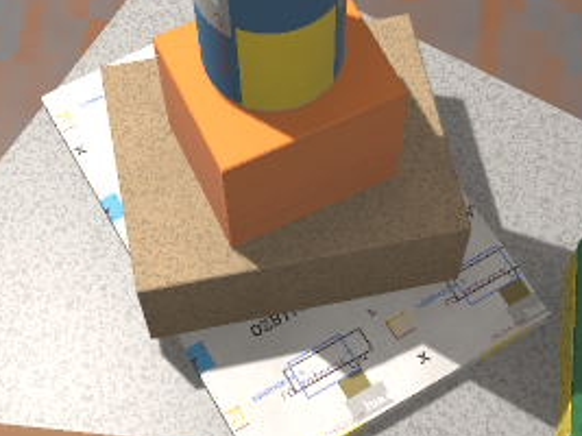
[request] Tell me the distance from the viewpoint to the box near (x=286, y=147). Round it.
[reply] approximately 46 centimeters
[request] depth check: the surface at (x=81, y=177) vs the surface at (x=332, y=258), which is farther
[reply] the surface at (x=81, y=177)
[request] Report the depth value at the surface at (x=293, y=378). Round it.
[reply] approximately 55 centimeters
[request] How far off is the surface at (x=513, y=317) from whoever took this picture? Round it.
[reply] approximately 56 centimeters
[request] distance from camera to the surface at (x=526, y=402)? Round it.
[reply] approximately 56 centimeters
